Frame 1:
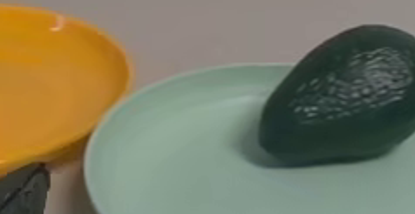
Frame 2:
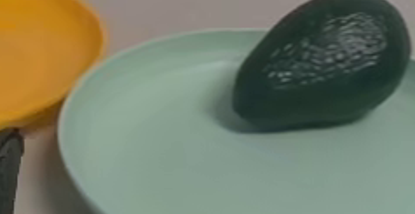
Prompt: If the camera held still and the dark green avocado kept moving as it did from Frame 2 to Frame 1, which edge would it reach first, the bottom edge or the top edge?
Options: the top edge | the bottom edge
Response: the bottom edge

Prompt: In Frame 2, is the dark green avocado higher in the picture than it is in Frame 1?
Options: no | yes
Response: yes

